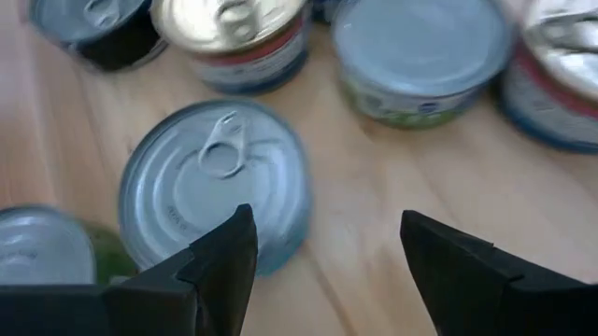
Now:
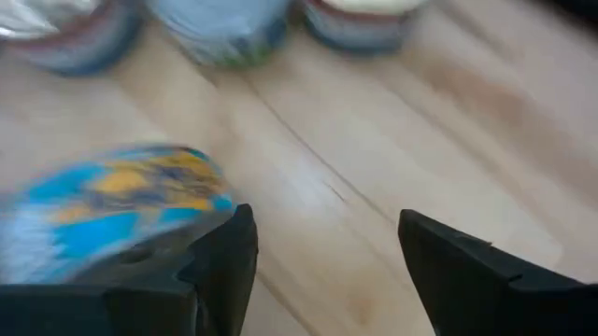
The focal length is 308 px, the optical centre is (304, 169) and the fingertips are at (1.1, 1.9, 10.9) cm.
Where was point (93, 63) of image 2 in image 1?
[249, 84]
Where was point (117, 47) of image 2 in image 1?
[278, 73]
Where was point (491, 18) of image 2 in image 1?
out of view
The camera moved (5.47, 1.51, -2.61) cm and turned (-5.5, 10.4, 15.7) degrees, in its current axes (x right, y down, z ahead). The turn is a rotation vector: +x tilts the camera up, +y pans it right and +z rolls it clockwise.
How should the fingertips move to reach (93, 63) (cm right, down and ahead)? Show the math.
Same point in image 1: (249, 84)
Lens distortion: small
Corrected for the turn = (249, 84) rotated by (5.5, -10.4, -15.7) degrees = (159, 73)
Shift in x = 159 − 93 = 66 px
Pixels from centre = 159 − 304 = -145 px
Depth = (focal length × move right − pixels from centre × move ahead) / shift = (308 × 5.47 − (-145) × (-2.61)) / 66 = (1684.76 − 378.45) / 66 = 1306.31 / 66 = 19.8 cm
Right of the camera ≈ -13.8 cm
Down from the camera ≈ -6.9 cm
Offset = (right, down, depth) − fingertips = (-13.8, -6.9, 19.8) − (1.1, 1.9, 10.9) = (-14.9, -8.8, 8.9) cm
Would the fingertips close on that exact spot? no
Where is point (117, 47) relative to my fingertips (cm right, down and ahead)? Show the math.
Same point in image 1: (278, 73)
Lens distortion: small
Corrected for the turn = (278, 73) rotated by (5.5, -10.4, -15.7) degrees = (187, 55)
Shift in x = 187 − 117 = 70 px
Pixels from centre = 187 − 304 = -117 px
Depth = (focal length × move right − pixels from centre × move ahead) / shift = (308 × 5.47 − (-117) × (-2.61)) / 70 = (1684.76 − 305.37) / 70 = 1379.39 / 70 = 19.7 cm
Right of the camera ≈ -12.1 cm
Down from the camera ≈ -8.0 cm
Offset = (right, down, depth) − fingertips = (-12.1, -8.0, 19.7) − (1.1, 1.9, 10.9) = (-13.2, -9.9, 8.8) cm
Would the fingertips close on that exact spot? no
